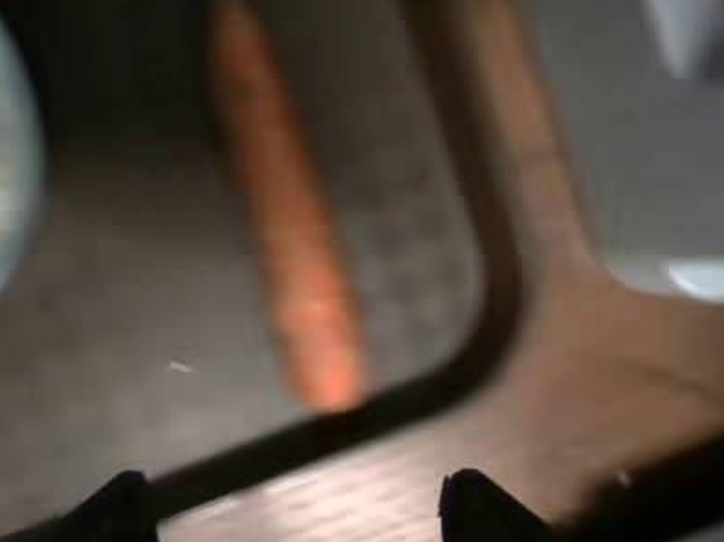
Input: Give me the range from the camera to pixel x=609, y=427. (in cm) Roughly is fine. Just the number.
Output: 24
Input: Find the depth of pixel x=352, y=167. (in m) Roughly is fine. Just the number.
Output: 0.20
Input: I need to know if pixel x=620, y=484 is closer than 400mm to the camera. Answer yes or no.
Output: yes
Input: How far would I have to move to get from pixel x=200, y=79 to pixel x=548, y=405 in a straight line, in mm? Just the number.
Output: 169
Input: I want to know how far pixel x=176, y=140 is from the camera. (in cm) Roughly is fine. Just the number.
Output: 19
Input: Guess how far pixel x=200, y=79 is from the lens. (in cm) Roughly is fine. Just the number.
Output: 19
